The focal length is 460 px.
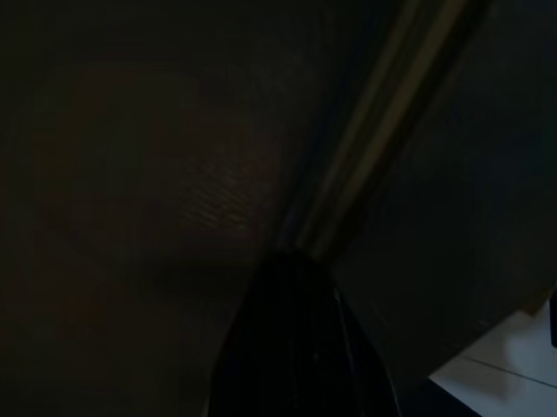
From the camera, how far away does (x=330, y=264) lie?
10.6cm

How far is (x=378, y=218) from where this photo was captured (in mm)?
98

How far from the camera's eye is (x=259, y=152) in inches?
3.43

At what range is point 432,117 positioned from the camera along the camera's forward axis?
0.08 metres

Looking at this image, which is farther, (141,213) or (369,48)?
(141,213)

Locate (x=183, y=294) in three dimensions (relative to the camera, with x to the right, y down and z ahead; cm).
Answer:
(-2.4, 2.1, 11.4)

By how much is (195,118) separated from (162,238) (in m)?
0.03

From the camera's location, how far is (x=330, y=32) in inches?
2.87

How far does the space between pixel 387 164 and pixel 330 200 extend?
0.043ft

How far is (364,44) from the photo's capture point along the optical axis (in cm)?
7.2

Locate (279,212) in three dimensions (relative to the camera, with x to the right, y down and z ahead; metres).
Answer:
(0.000, 0.001, 0.096)

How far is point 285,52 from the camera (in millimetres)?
76

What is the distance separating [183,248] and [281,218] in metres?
0.03

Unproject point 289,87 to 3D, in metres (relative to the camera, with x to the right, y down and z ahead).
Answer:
(0.002, -0.021, 0.079)

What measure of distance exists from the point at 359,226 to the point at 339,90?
0.03 metres

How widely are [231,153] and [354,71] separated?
0.090ft

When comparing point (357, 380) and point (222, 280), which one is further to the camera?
point (222, 280)

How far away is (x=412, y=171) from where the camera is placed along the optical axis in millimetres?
90

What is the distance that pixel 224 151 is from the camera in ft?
0.29
